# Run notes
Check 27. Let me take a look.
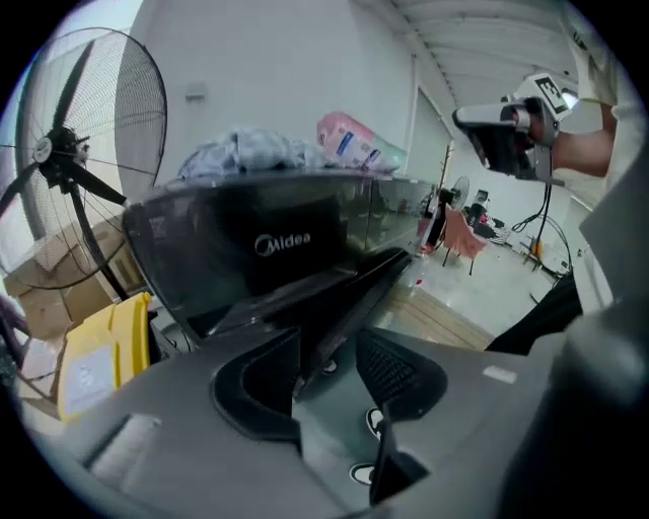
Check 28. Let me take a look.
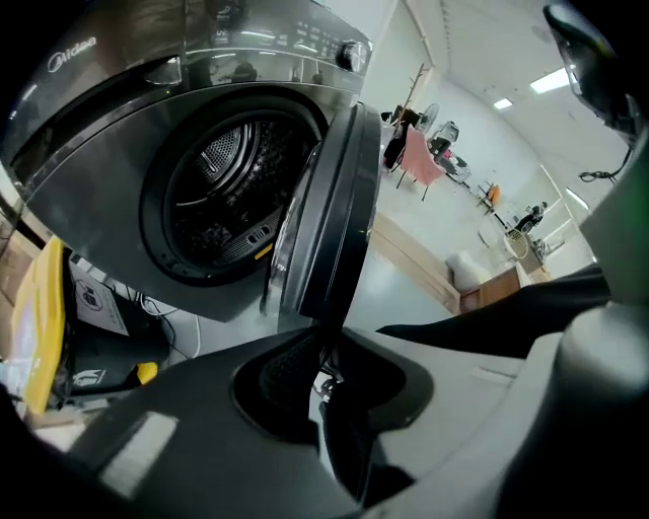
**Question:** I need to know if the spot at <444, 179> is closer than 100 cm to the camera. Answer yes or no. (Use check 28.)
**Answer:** No.

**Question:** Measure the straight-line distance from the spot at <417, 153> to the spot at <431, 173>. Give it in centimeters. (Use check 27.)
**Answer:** 100.9

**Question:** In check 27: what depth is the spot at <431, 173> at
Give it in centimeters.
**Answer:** 254.7

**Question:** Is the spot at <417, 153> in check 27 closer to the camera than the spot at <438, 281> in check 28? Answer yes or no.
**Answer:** No.

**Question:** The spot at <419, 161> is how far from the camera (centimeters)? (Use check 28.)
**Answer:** 172.0

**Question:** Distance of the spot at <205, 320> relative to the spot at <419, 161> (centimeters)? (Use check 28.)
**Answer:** 266.2

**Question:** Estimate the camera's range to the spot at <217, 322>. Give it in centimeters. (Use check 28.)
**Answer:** 53.5

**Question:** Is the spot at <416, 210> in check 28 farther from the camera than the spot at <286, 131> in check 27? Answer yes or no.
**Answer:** Yes.

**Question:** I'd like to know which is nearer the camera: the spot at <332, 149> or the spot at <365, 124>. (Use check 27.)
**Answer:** spot at <332, 149>

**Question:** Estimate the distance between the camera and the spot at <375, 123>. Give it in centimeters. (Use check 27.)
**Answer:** 99.3

